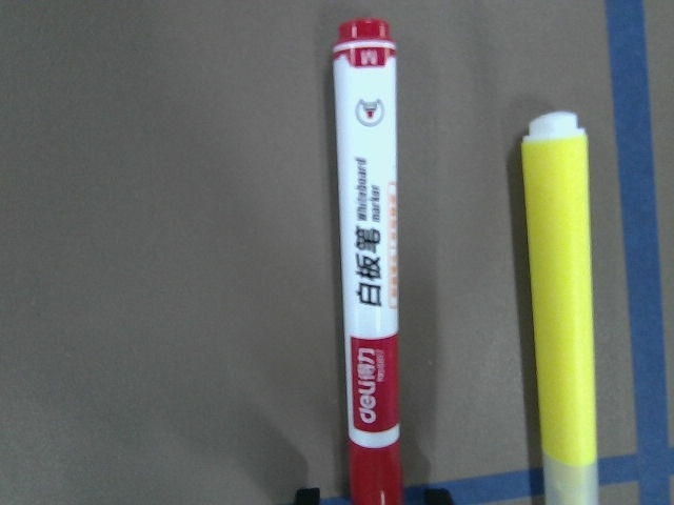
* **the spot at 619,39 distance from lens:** 13.0cm.
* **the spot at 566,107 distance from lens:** 13.4cm.
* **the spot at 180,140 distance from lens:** 13.5cm.
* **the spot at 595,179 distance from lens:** 13.8cm.
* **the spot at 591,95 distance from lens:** 13.3cm.
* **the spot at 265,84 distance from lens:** 13.2cm.
